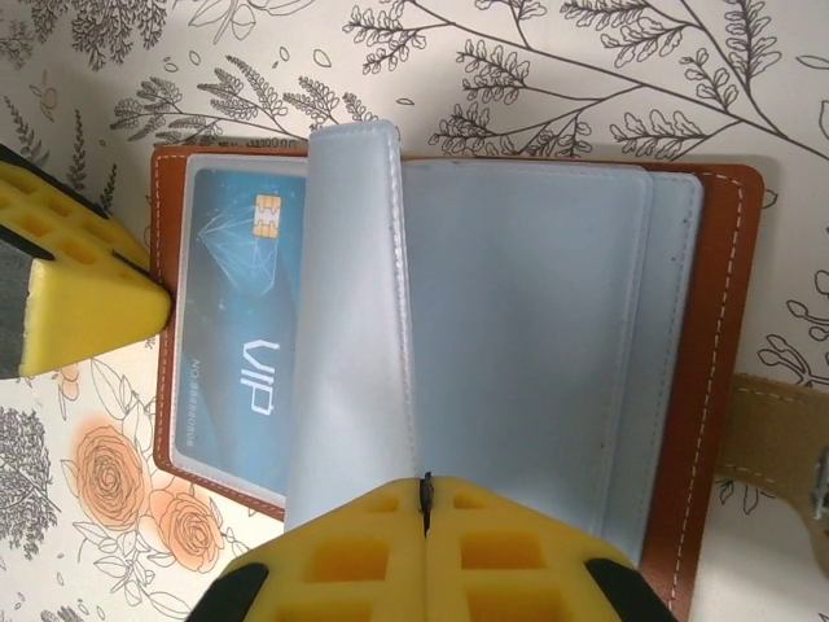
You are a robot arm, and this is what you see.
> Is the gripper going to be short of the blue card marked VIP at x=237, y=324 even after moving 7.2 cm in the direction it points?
no
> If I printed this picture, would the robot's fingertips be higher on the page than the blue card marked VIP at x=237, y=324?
no
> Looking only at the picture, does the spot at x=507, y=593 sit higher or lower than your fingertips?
lower
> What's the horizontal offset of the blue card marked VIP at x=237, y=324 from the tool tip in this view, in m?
left by 0.051 m
